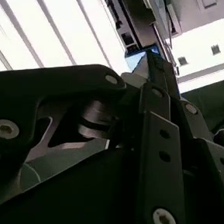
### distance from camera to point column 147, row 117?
0.097 m

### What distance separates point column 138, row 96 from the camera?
0.118 m

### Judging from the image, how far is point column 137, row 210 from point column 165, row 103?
0.056 m

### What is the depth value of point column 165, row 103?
0.114 m

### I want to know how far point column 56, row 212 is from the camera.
0.066 m

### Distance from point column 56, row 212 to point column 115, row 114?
0.052 m

